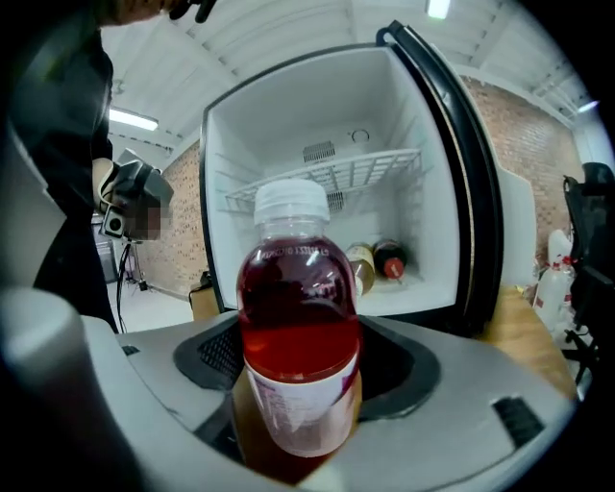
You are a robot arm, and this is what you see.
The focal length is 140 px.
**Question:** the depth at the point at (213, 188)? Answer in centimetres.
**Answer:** Roughly 26.3 cm.

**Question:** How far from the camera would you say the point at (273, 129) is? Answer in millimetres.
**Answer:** 369 mm, roughly.

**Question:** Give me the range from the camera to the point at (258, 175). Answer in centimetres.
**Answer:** Around 43.6 cm.

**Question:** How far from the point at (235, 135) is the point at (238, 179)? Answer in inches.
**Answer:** It's about 5.0 in.

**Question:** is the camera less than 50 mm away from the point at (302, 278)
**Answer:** No.

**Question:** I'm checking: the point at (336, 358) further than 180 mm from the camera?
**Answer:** No.

